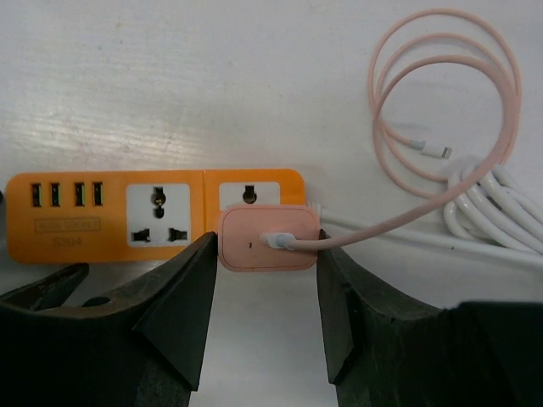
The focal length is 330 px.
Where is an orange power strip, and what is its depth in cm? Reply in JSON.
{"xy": [68, 242], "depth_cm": 17.7}
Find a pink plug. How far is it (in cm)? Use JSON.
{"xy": [246, 231], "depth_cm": 13.8}
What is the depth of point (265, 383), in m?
0.215
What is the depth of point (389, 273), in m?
0.225
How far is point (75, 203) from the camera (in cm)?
17.8
